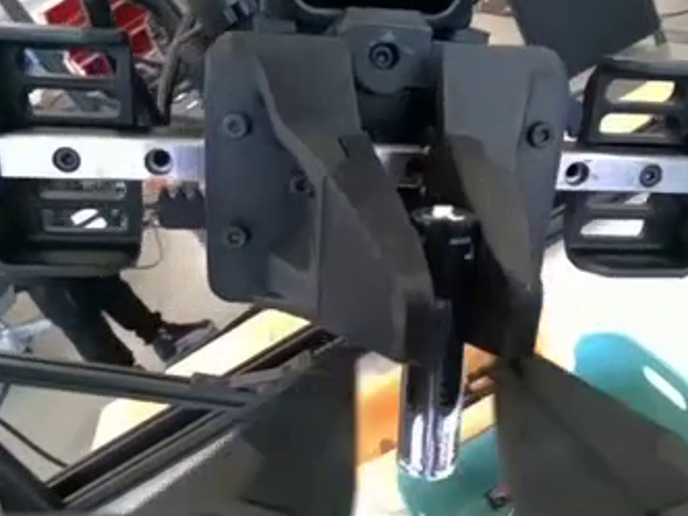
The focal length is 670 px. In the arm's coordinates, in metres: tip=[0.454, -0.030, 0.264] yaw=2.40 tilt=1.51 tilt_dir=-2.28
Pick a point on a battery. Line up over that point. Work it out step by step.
Battery: at (425, 361)
Going straight down, the gripper lands at: (424, 379)
Gap right in the image: about 0.002 m
Gap up in the image: about -0.001 m
Image right, in the arm's axes = (cos(yaw), sin(yaw)) = (cos(2.40), sin(2.40)) = (-0.737, 0.675)
Image up, in the arm's axes = (-sin(yaw), cos(yaw)) = (-0.675, -0.737)
Move = gap right * image right + gap up * image up = 0.002 * (-0.737, 0.675) + (-0.001) * (-0.675, -0.737) = (-0.001, 0.002) m
Goal = tip + move = (0.454, -0.030) + (-0.001, 0.002) = (0.453, -0.028) m
Distance to move = sqrt((-0.001)^2 + 0.002^2) = 0.002 m
Already lined up (within 0.02 m)? 0.002 < 0.02, so yes
